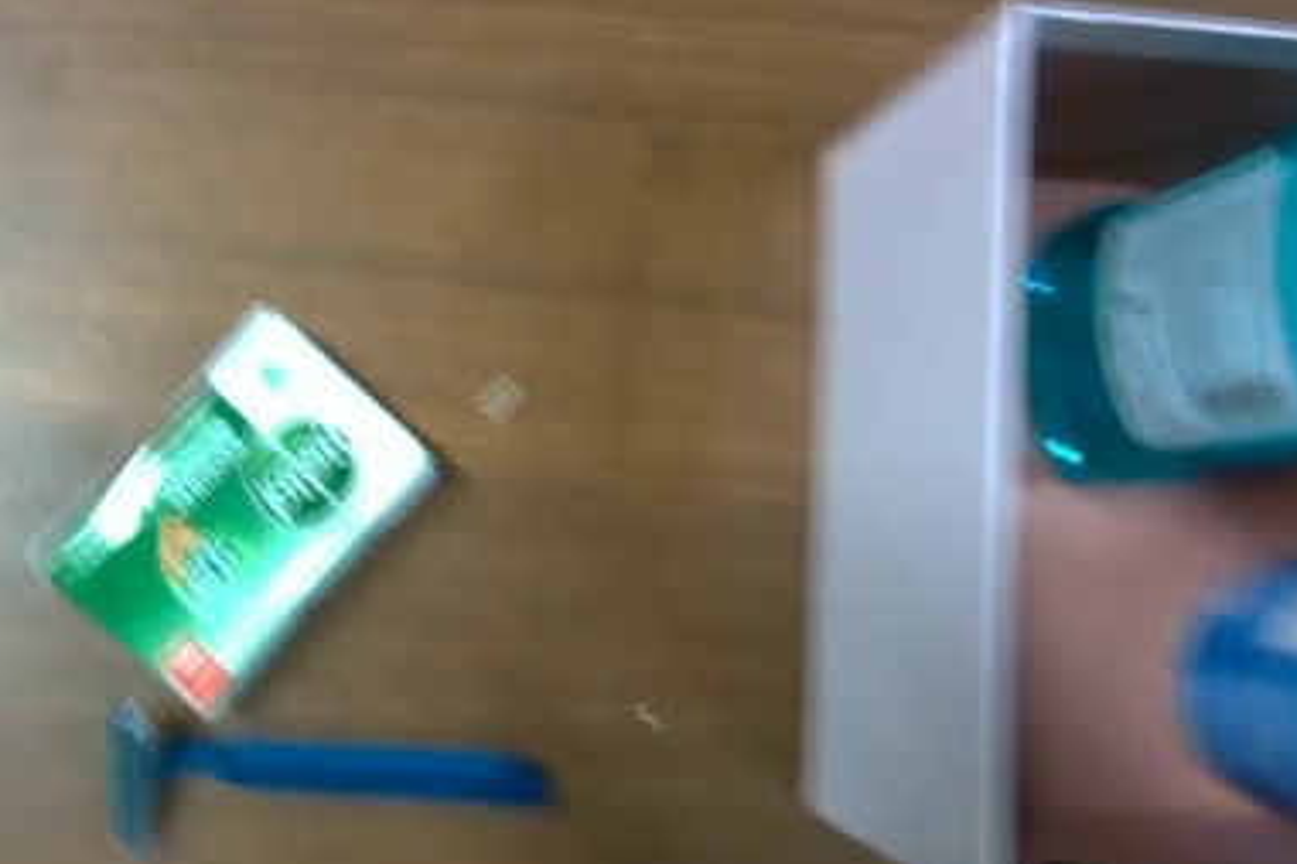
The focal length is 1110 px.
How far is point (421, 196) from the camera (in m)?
0.307
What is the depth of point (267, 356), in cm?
27.6
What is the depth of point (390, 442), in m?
0.278
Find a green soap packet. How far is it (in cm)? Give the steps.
Position in the image: (220, 531)
Opposite edges: (114, 638), (354, 381)
Size in the image = √((354 - 114)² + (638 - 381)²) = 352 px
Actual size ≈ 8.6 cm
Depth = focal length × actual size / size in the image = 1110 × 8.6 / 352 = 27.1 cm
